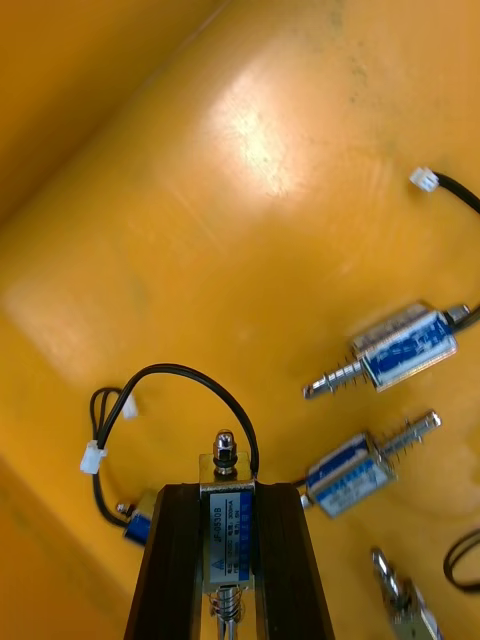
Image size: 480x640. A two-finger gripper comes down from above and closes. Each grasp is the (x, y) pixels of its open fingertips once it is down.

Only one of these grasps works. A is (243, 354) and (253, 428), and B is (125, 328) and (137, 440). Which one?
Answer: A

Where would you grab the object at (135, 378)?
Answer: [[85, 407], [269, 438]]

